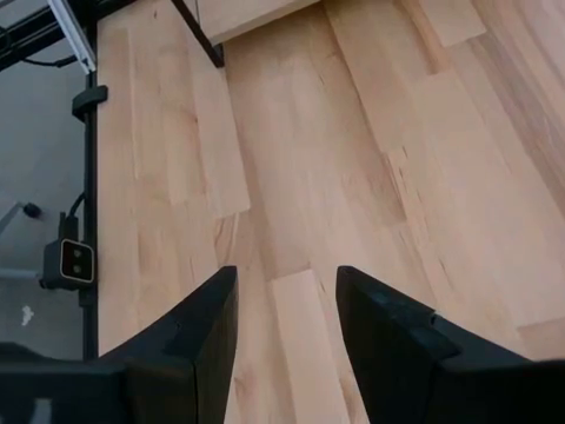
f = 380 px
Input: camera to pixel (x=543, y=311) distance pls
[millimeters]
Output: It's about 297mm away.
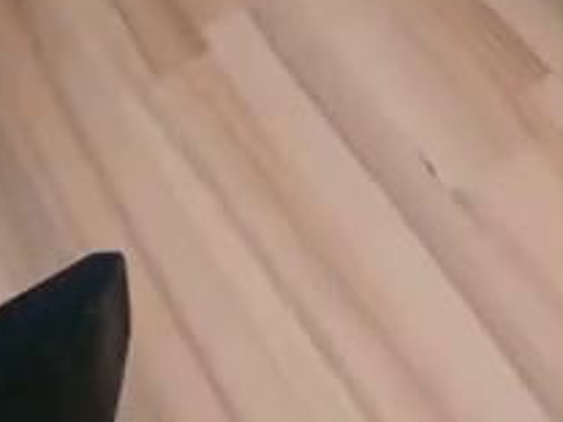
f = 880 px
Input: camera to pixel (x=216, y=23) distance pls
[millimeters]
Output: It's about 393mm away.
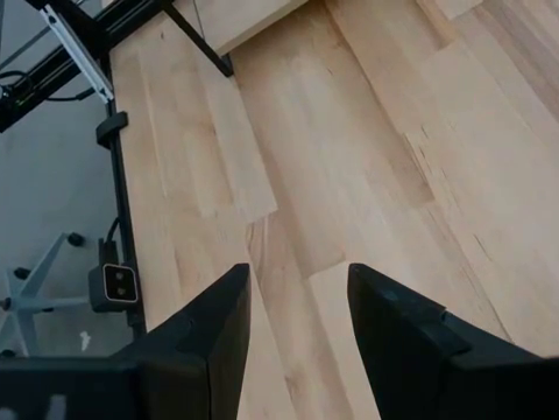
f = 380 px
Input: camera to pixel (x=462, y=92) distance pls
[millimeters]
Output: It's about 356mm away.
